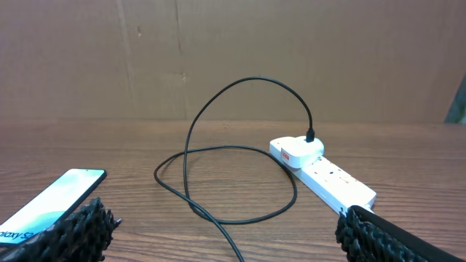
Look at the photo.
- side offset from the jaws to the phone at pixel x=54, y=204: 27 centimetres to the left
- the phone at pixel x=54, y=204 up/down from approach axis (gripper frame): 18 centimetres down
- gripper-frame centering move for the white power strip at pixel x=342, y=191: 16 centimetres to the right; 15 centimetres down
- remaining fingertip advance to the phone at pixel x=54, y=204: 20 centimetres
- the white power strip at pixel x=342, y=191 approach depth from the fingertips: 20 centimetres
